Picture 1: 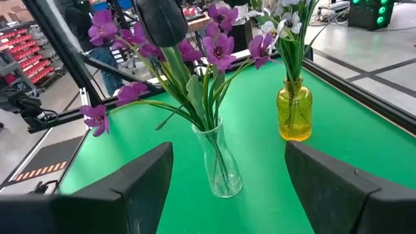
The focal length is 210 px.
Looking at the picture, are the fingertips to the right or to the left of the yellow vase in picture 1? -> left
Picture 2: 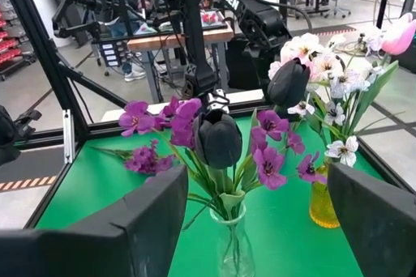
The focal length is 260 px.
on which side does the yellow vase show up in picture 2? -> right
